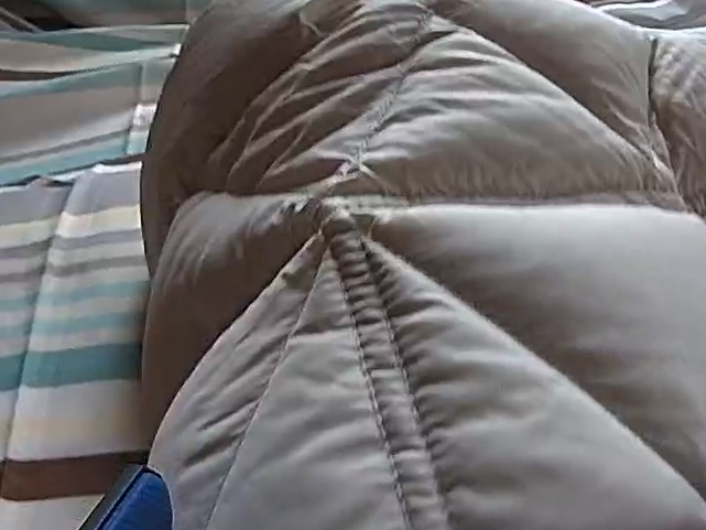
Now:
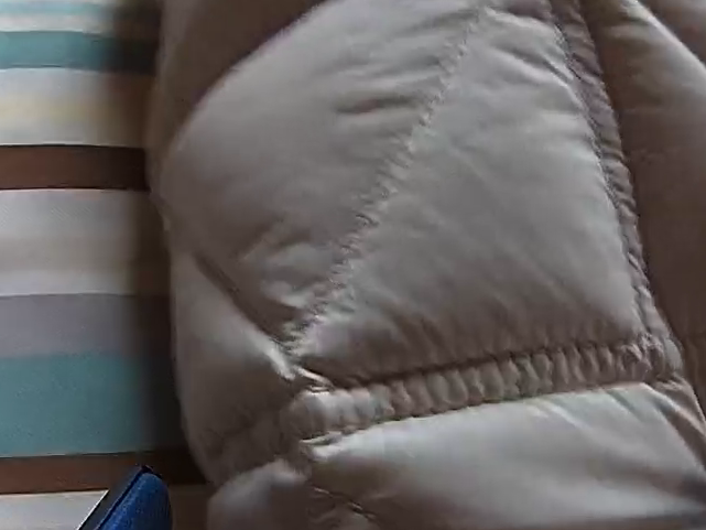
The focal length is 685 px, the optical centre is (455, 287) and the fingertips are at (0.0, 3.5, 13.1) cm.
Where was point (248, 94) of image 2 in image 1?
[166, 431]
